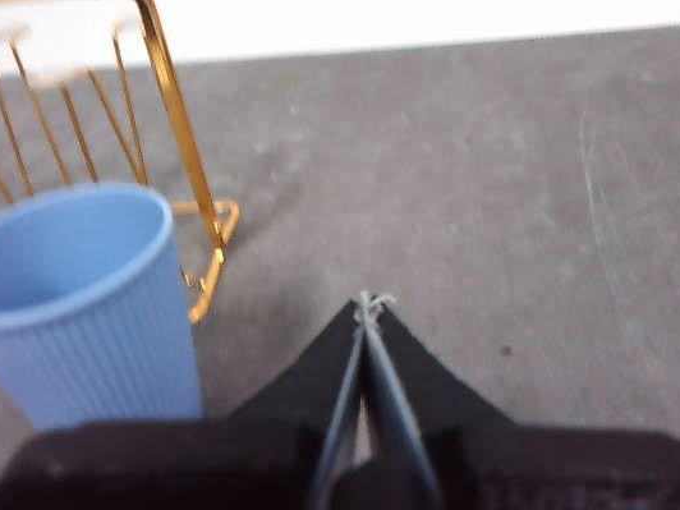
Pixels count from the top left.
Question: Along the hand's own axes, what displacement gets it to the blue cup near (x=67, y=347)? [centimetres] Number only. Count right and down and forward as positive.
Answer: -9.7, 3.9, 4.2

